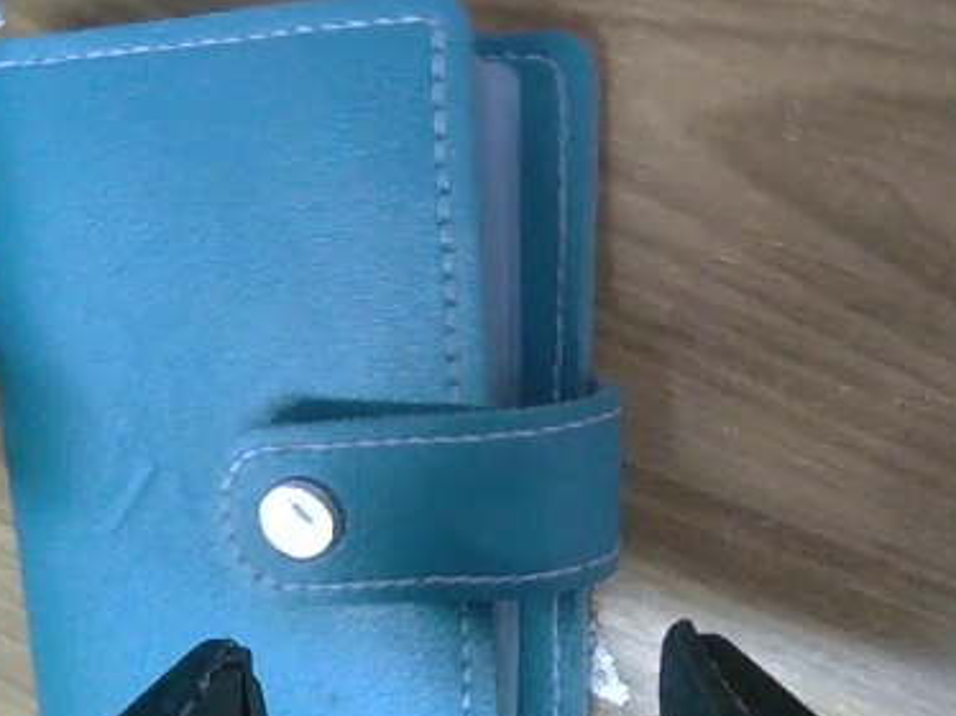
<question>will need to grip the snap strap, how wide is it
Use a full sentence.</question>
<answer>Edge to edge, the snap strap spans 21 millimeters.</answer>
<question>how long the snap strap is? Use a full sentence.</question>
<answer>The estimate for the length of the snap strap is 45 millimeters.</answer>
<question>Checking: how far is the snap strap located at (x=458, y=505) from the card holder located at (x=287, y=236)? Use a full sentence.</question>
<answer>The vector from the snap strap located at (x=458, y=505) to the card holder located at (x=287, y=236) has a length of 35 millimeters.</answer>
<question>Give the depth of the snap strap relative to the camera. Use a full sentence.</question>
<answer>Looking through the camera, the snap strap is about 109 millimeters away.</answer>
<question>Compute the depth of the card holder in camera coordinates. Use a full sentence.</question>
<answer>The card holder lies at roughly 112 millimeters from the camera.</answer>
